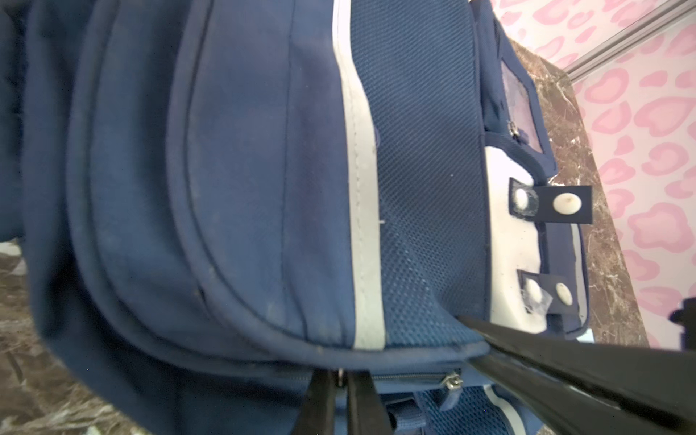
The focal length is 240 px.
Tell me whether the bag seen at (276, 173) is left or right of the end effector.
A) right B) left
B) left
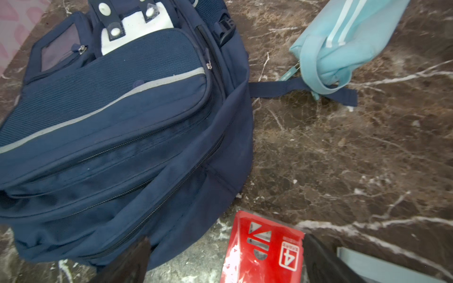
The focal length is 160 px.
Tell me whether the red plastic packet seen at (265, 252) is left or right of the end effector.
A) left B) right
B) right
